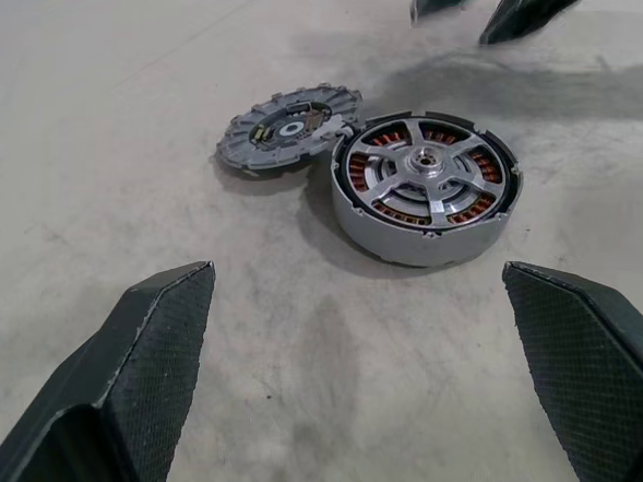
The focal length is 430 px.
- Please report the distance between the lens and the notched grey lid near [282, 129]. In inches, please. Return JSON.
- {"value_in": 9.9}
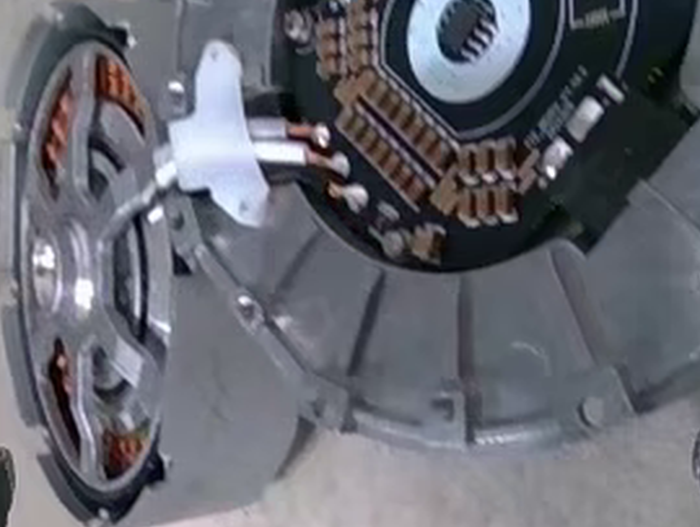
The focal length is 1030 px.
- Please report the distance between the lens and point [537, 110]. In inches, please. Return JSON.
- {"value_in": 4.2}
